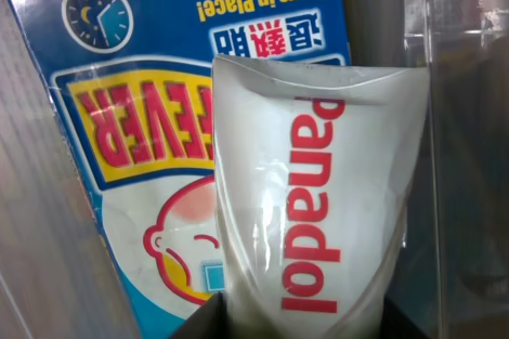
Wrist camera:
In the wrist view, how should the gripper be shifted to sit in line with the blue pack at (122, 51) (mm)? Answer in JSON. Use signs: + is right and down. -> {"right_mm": -58, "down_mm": -66}
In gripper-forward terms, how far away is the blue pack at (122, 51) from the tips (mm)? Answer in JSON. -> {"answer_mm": 51}
